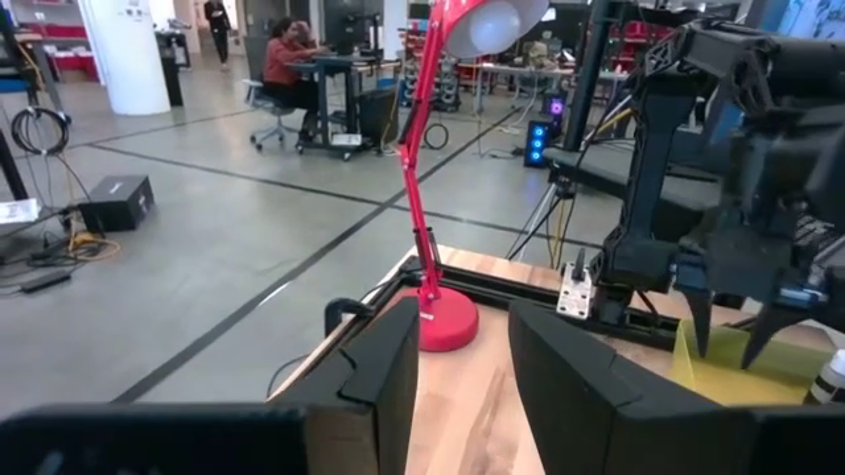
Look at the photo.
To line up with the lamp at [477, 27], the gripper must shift right.
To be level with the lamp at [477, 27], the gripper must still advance 42.2 centimetres.
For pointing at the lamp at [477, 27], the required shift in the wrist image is up.
